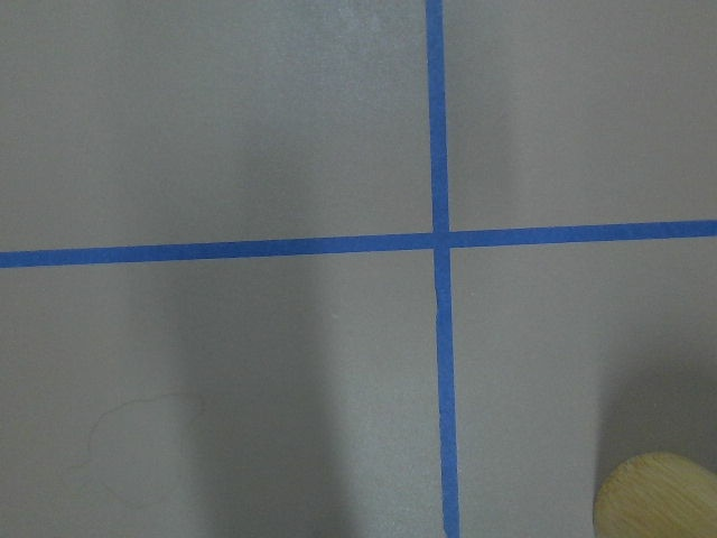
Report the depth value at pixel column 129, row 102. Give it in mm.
about 316 millimeters
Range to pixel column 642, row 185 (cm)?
about 30.7 centimeters
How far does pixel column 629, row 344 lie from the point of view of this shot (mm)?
about 313 millimeters
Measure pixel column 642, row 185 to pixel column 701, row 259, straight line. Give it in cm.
about 5.7 centimeters
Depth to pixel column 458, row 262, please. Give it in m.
about 0.314 meters
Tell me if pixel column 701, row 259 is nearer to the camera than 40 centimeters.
yes
